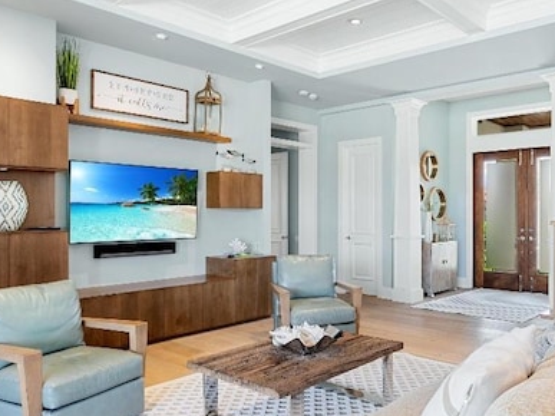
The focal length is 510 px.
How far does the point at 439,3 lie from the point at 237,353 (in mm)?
3031

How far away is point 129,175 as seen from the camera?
521 centimetres

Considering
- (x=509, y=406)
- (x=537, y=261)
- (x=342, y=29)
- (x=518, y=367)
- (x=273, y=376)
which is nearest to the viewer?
(x=509, y=406)

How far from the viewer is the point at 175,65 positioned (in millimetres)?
5660

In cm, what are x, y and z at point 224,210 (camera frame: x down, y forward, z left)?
(3, 604, 59)

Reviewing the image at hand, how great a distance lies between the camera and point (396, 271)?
690 cm

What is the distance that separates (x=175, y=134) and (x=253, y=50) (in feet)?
3.82

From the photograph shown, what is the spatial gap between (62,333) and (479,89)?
17.1 feet

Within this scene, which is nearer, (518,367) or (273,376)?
(518,367)

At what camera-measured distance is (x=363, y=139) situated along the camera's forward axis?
736 cm

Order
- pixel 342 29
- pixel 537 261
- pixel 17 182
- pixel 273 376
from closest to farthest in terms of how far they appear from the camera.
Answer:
pixel 273 376
pixel 17 182
pixel 342 29
pixel 537 261

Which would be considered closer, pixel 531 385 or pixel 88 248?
pixel 531 385

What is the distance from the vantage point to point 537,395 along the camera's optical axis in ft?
3.15

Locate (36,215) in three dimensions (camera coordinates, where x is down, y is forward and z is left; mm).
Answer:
(66, 4516, 1950)

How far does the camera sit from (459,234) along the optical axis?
26.2ft

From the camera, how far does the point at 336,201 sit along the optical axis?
25.5 feet

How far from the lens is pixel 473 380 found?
1.29 m

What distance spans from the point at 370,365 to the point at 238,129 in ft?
10.8

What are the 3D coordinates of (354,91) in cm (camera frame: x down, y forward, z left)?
(-152, 660, -102)

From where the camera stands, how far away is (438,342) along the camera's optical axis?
4.64 m

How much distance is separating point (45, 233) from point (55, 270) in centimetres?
31

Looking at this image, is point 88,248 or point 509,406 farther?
point 88,248

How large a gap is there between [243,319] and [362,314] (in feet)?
4.62
